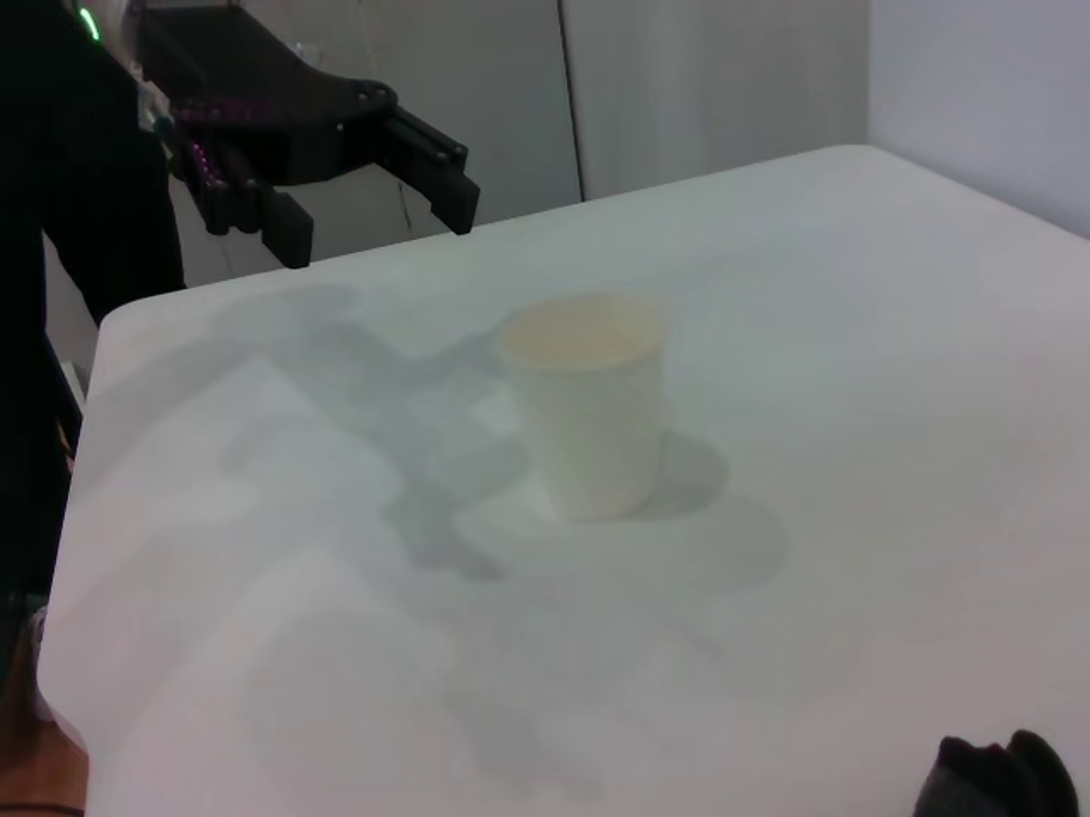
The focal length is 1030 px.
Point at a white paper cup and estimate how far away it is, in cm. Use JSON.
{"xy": [607, 390], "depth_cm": 40.7}
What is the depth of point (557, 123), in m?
2.073
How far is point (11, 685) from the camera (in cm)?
141.4
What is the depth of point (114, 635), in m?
0.417
